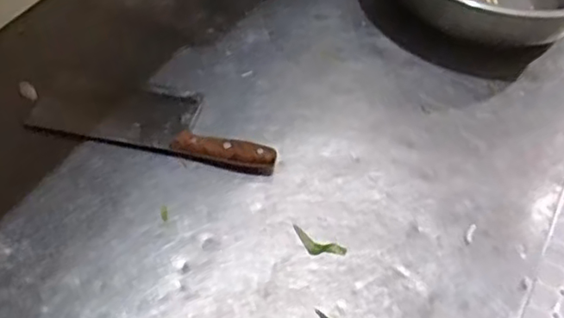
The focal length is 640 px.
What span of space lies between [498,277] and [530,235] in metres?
0.066

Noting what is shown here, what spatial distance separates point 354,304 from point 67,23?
499 millimetres

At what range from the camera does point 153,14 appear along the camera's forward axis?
0.833 metres

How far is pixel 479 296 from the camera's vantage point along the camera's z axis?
25.04 inches

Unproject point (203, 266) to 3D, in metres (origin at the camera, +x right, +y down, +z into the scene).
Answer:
(-0.080, 0.110, 0.655)

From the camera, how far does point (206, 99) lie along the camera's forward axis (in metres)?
0.769

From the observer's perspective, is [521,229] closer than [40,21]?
Yes

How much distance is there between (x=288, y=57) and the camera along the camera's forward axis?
838 millimetres

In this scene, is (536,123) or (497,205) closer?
(497,205)

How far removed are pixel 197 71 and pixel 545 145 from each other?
0.433 meters

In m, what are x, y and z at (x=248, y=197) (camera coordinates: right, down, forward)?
(-0.037, 0.043, 0.706)

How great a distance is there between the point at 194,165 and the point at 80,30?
0.247m

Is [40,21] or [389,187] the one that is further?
[40,21]

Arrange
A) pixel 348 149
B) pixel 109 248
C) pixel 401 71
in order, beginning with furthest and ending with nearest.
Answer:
pixel 401 71 → pixel 348 149 → pixel 109 248

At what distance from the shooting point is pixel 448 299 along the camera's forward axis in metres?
0.638

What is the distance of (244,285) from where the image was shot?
2.115 feet

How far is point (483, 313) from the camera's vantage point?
627 mm

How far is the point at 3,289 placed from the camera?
0.628 m

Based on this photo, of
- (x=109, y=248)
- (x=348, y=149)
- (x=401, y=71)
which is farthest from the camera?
(x=401, y=71)

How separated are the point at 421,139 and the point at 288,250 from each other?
0.217m

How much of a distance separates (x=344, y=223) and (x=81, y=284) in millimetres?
277

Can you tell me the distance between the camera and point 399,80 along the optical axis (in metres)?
0.827

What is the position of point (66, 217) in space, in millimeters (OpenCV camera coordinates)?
(-228, 62, 678)
